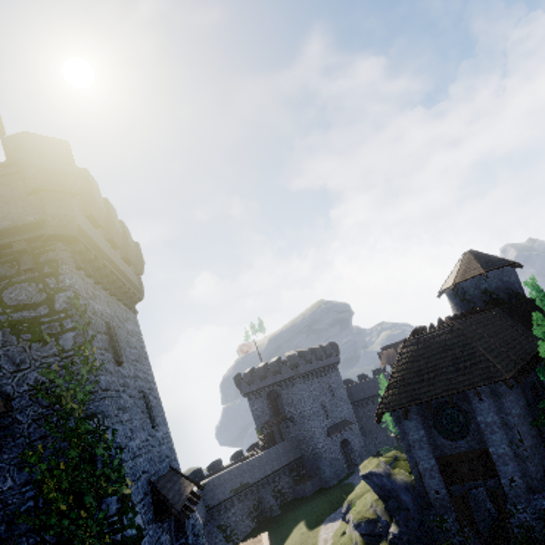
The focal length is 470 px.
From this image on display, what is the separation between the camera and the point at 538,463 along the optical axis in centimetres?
1983

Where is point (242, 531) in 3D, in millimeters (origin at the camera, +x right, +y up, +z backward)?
(-2983, -27886, -49686)

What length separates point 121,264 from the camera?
22.4 m

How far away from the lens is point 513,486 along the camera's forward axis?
19.4m

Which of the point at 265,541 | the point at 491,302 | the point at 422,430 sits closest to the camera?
the point at 422,430

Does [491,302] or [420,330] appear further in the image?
[491,302]

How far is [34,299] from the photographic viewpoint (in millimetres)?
15394

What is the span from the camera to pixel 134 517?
14.0m

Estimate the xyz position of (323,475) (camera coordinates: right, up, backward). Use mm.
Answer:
(6558, -25479, -56893)

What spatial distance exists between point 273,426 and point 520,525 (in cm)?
4305

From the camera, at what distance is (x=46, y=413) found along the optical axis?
14.5 m

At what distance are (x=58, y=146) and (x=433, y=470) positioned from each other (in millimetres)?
20836

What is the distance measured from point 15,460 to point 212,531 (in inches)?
1496

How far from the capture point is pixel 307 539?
40846mm

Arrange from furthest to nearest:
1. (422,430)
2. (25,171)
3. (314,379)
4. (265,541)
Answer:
(314,379), (265,541), (422,430), (25,171)

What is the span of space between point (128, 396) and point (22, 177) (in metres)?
7.99

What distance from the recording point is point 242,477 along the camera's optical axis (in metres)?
51.9

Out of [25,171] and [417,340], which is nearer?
[25,171]

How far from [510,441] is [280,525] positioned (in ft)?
117

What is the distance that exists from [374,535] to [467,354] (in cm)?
1084

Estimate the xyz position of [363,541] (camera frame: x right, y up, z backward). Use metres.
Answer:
(4.94, -14.58, -24.06)

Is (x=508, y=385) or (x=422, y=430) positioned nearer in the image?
(x=508, y=385)

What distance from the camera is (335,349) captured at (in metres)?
68.1
